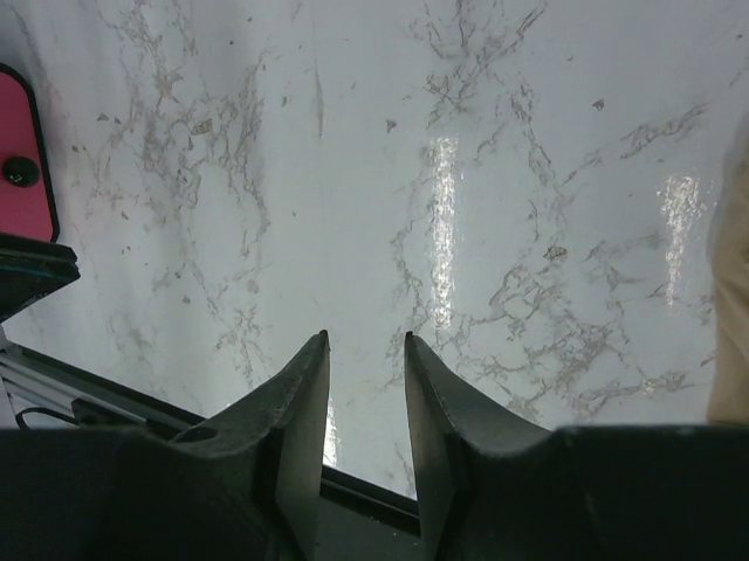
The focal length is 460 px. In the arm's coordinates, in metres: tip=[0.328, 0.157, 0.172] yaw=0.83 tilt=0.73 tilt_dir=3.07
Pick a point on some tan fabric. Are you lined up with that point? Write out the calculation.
Tan fabric: at (729, 400)
Going straight down, the gripper lands at: (494, 243)
Error right in the image ≈ 0.133 m
Error up in the image ≈ -0.072 m
Image right, in the arm's axes = (cos(yaw), sin(yaw)) = (cos(0.83), sin(0.83)) = (0.675, 0.738)
Image up, in the arm's axes = (-sin(yaw), cos(yaw)) = (-0.738, 0.675)
Move = error right · image right + error up · image up = 0.133 · (0.675, 0.738) + (-0.072) · (-0.738, 0.675) = (0.143, 0.050) m
Goal = tip + move = (0.328, 0.157) + (0.143, 0.050) = (0.471, 0.207) m
Distance to move = √(0.143² + 0.050²) = 0.151 m
Lined up (within 0.02 m)? 0.151 ≥ 0.02, so no
